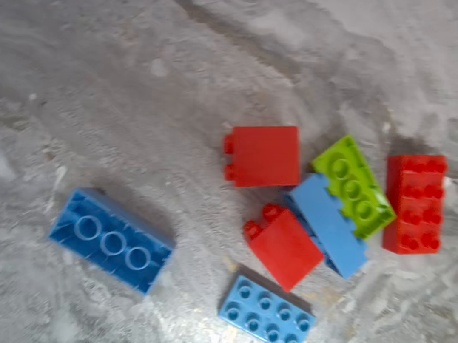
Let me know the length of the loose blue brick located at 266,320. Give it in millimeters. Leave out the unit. 63
